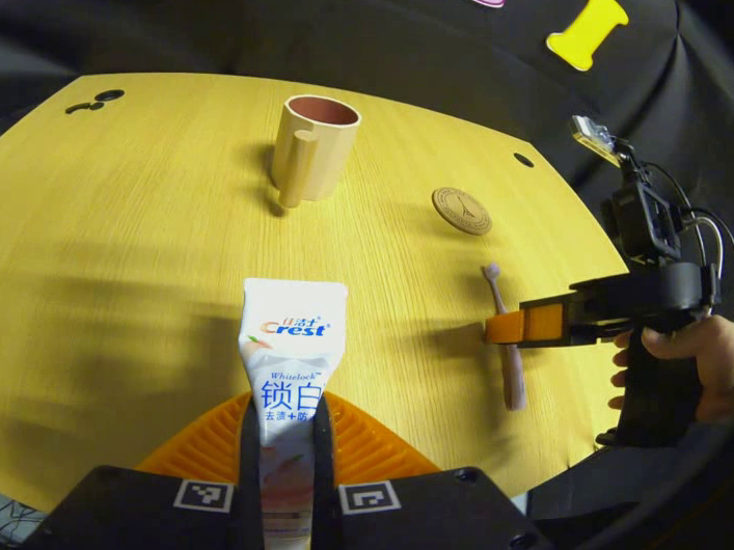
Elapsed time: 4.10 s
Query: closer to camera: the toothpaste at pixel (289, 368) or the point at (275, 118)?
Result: the toothpaste at pixel (289, 368)
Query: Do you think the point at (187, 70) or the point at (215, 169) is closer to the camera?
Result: the point at (215, 169)
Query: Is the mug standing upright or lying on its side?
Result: The mug is standing upright.
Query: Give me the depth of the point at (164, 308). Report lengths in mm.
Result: ~210 millimeters
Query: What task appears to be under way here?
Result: Someone seems to be using hand-held grippers to pick up dental care items, perhaps to put them in the mug.
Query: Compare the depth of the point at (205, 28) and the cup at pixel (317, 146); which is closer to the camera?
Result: the cup at pixel (317, 146)
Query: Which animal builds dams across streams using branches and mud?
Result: The beaver
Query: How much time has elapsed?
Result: The elapsed time is 4.10 s.
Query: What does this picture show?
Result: Two grippers work over a yellowish wooden table, one holding a tube of Crest toothpaste and the other at a toothbrush, with a mug and a round coaster nearby.
